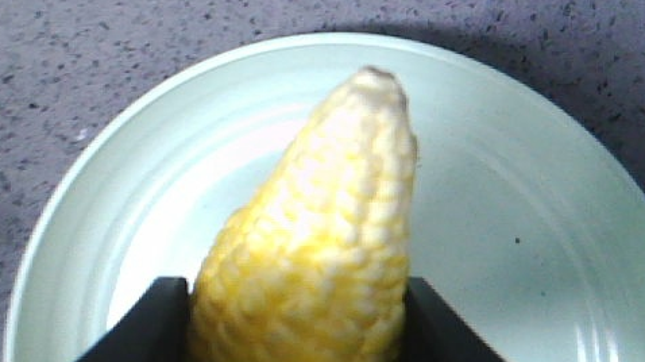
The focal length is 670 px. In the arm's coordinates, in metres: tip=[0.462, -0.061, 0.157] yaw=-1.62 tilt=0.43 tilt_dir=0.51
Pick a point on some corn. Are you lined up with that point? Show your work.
Corn: pixel (297, 301)
Going straight down, the gripper lands at: (300, 325)
Error right in the image ~ 0.005 m
Error up in the image ~ 0.009 m
Image right, in the arm's axes = (cos(yaw), sin(yaw)) = (cos(-1.62), sin(-1.62)) = (-0.049, -0.999)
Image up, in the arm's axes = (-sin(yaw), cos(yaw)) = (0.999, -0.049)
Move = error right * image right + error up * image up = 0.005 * (-0.049, -0.999) + 0.009 * (0.999, -0.049) = (0.009, -0.005) m
Target = tip + move = (0.462, -0.061) + (0.009, -0.005) = (0.471, -0.066) m
Distance to move = sqrt(0.009**2 + (-0.005)**2) = 0.010 m
Lined up (within 0.02 m)? 0.010 < 0.02, so yes
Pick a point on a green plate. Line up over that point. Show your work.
Green plate: pixel (543, 242)
Going straight down, the gripper lands at: (300, 325)
Error right in the image ~ 0.051 m
Error up in the image ~ 0.009 m
Image right, in the arm's axes = (cos(yaw), sin(yaw)) = (cos(-1.62), sin(-1.62)) = (-0.049, -0.999)
Image up, in the arm's axes = (-sin(yaw), cos(yaw)) = (0.999, -0.049)
Move = error right * image right + error up * image up = 0.051 * (-0.049, -0.999) + 0.009 * (0.999, -0.049) = (0.006, -0.051) m
Target = tip + move = (0.462, -0.061) + (0.006, -0.051) = (0.468, -0.112) m
Distance to move = sqrt(0.006**2 + (-0.051)**2) = 0.051 m
Lined up before the move (within 0.02 m)? 0.051 >= 0.02, so no
